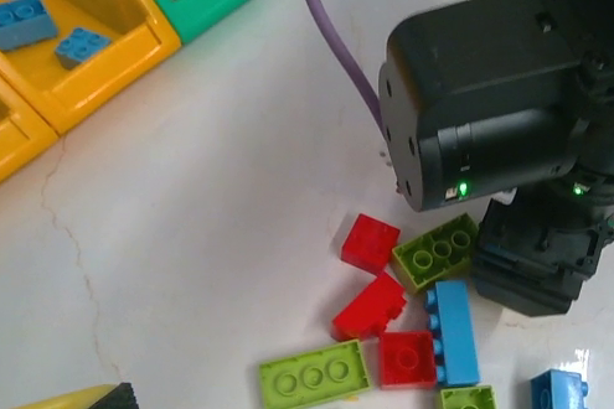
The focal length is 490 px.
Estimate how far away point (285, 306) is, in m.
0.33
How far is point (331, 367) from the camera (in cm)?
29.9
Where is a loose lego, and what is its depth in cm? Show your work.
Pixel: (406, 358)
Opposite edges: (378, 361), (435, 358)
Span in pixels = √((435 - 378)² + (361 - 358)²) = 57 px
Physical span ≈ 3.5 cm
Distance from the camera = focal length · physical span / span in pixels = 490 · 3.5 / 57 = 30.1 cm
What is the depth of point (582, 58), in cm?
14.6
